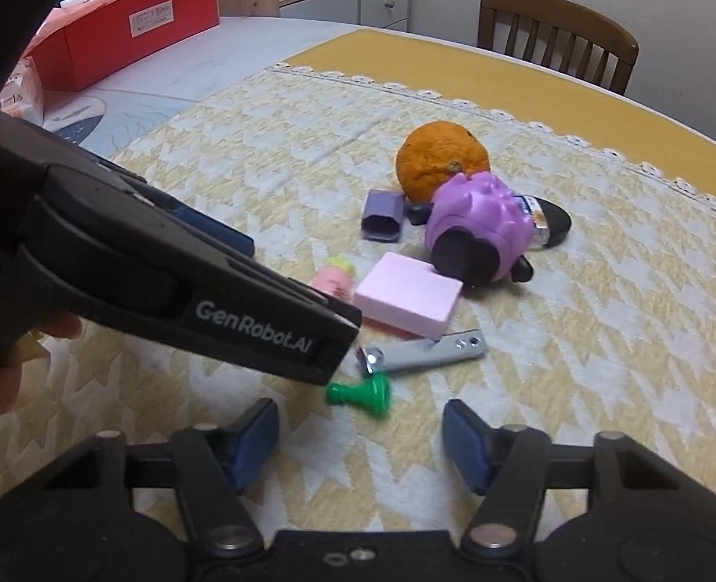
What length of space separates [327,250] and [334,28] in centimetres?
47.9

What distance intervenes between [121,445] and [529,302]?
19.3 cm

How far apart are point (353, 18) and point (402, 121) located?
68.0cm

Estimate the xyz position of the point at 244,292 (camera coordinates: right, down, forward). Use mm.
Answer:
(-24, 0, 93)

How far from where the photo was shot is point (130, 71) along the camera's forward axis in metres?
0.49

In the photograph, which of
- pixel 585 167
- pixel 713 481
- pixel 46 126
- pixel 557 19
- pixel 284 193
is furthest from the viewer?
pixel 557 19

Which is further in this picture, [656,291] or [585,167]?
[585,167]

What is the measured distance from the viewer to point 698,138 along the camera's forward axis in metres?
0.38

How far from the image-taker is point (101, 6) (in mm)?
386

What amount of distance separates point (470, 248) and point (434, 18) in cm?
115.5

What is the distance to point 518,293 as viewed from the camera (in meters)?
0.22

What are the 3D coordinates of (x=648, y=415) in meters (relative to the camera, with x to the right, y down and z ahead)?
(0.134, 0.056, 0.167)

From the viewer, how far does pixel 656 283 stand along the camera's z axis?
224mm

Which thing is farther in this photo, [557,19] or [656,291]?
[557,19]

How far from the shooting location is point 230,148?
0.31 meters

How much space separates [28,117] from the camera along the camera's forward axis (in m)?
0.36

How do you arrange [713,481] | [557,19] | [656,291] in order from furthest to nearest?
[557,19]
[656,291]
[713,481]

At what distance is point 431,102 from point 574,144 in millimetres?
130

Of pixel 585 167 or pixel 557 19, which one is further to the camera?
pixel 557 19

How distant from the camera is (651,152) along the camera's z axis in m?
0.34

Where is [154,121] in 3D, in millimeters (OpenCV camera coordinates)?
(-191, -160, 365)

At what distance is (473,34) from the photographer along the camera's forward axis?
1048 millimetres

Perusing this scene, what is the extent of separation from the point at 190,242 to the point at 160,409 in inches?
4.37
